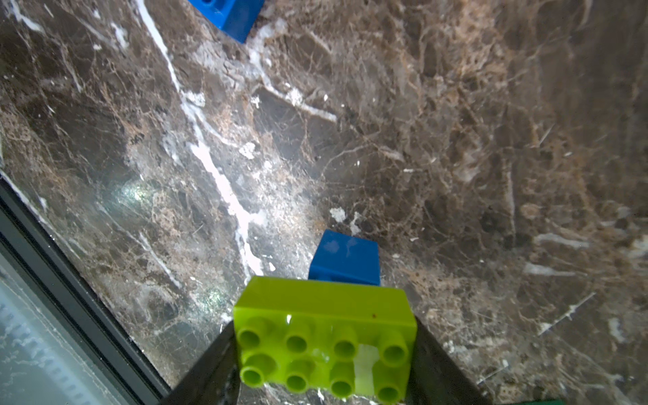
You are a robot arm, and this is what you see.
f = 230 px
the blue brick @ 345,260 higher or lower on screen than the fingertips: higher
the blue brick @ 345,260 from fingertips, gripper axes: right 1.0 cm, then up 1.5 cm, then forward 2.4 cm
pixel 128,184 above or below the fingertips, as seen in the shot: above
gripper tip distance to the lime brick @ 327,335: 1.9 cm
